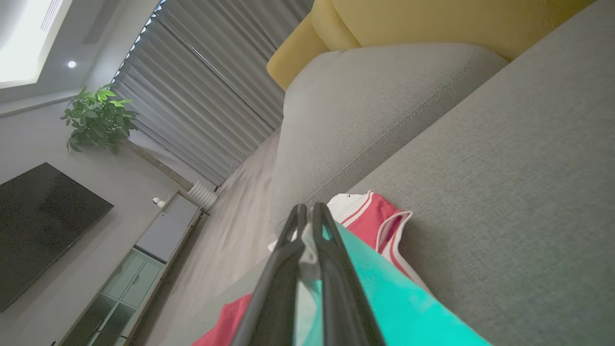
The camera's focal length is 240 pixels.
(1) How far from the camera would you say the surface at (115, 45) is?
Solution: About 9.6 feet
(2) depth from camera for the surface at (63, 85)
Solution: About 9.4 feet
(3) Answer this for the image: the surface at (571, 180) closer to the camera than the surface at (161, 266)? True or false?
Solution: True
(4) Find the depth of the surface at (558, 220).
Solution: About 0.4 feet
